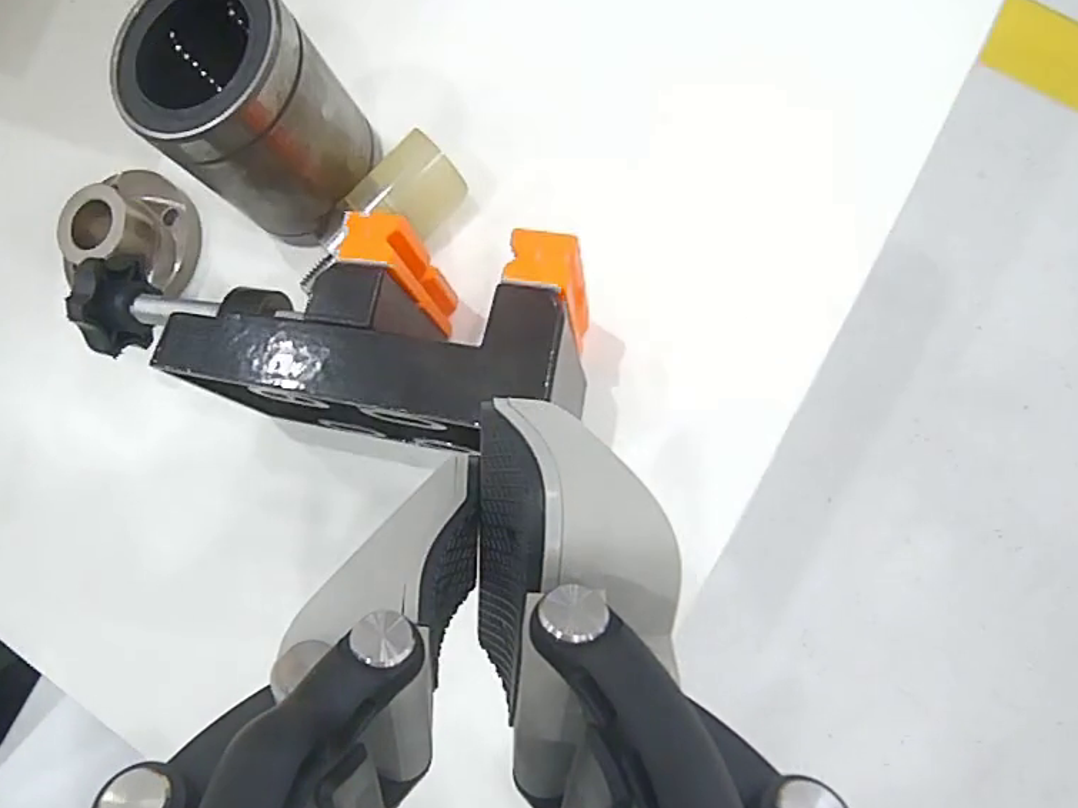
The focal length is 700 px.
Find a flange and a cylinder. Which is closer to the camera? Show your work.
Flange: at (127, 230), depth: about 23.0 cm
Cylinder: at (249, 86), depth: about 16.9 cm
Compare the depths: 16.9 < 23.0
Closer: cylinder
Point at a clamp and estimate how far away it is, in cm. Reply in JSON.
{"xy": [374, 357], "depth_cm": 16.2}
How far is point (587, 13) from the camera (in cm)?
22.8
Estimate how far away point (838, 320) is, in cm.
19.9
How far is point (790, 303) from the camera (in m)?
0.202
